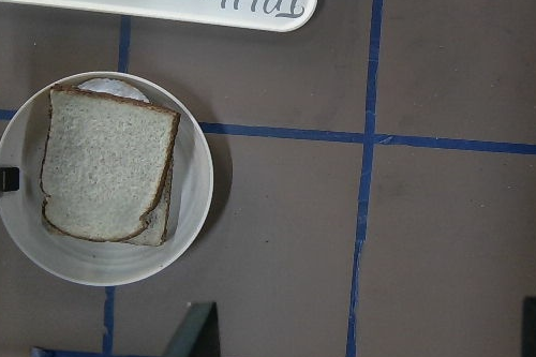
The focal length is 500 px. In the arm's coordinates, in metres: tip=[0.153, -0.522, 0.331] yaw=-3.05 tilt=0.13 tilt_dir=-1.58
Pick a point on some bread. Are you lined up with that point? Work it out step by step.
Bread: at (109, 142)
Spot straight below the gripper: (339, 195)
Offset right in the image ≈ -0.205 m
Offset up in the image ≈ 0.057 m
Image right, in the arm's axes = (cos(yaw), sin(yaw)) = (cos(-3.05), sin(-3.05)) = (-0.996, -0.091)
Image up, in the arm's axes = (-sin(yaw), cos(yaw)) = (0.091, -0.996)
Move = offset right × image right + offset up × image up = -0.205 × (-0.996, -0.091) + 0.057 × (0.091, -0.996) = (0.209, -0.038) m
New position = tip + move = (0.153, -0.522) + (0.209, -0.038) = (0.362, -0.560) m
Distance to move = √(0.209² + (-0.038)²) = 0.212 m
Lined up (within 0.02 m)? 0.212 ≥ 0.02, so no
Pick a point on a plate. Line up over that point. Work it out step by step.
Plate: at (82, 262)
Spot straight below the gripper: (339, 195)
Offset right in the image ≈ -0.256 m
Offset up in the image ≈ -0.061 m
Image right, in the arm's axes = (cos(yaw), sin(yaw)) = (cos(-3.05), sin(-3.05)) = (-0.996, -0.091)
Image up, in the arm's axes = (-sin(yaw), cos(yaw)) = (0.091, -0.996)
Move = offset right × image right + offset up × image up = -0.256 × (-0.996, -0.091) + (-0.061) × (0.091, -0.996) = (0.249, 0.084) m
New position = tip + move = (0.153, -0.522) + (0.249, 0.084) = (0.402, -0.438) m
Distance to move = √(0.249² + 0.084²) = 0.263 m
Lined up to begin with (within 0.02 m)? 0.263 ≥ 0.02, so no
